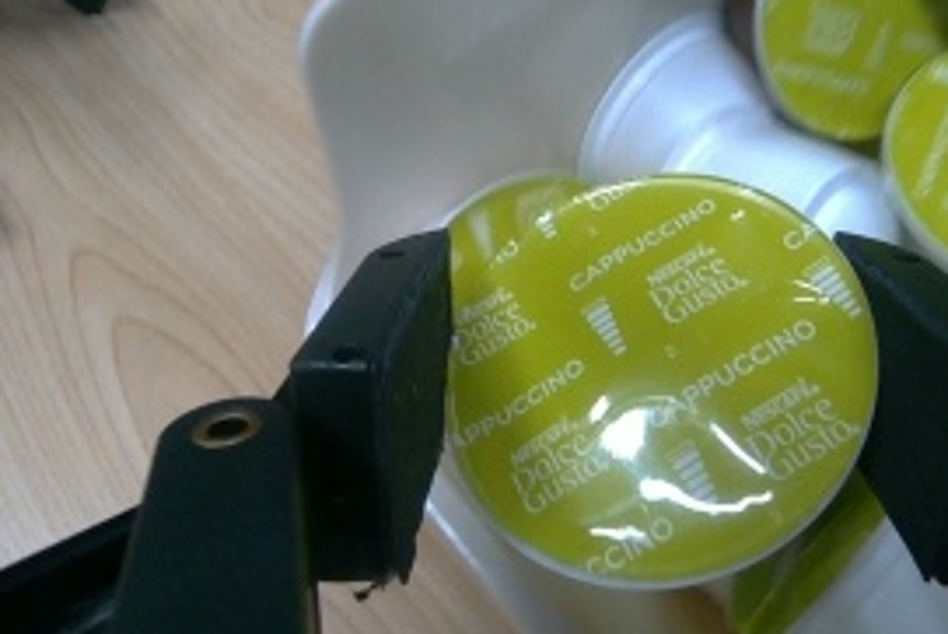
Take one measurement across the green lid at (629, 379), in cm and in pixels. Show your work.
Real size ≈ 4.6 cm
Opposite edges: (451, 371), (874, 392)
Size in the image = √((874 − 451)² + (392 − 371)²) = 424 px
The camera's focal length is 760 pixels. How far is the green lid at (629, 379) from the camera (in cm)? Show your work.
Depth = focal length × real size / size in the image = 760 × 4.6 / 424 = 8.2 cm
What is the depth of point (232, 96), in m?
0.248
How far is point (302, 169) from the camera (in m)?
0.231
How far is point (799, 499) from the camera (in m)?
0.076
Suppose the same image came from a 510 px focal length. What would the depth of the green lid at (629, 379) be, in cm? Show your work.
Depth = focal length × real size / size in the image = 510 × 4.6 / 424 = 5.5 cm
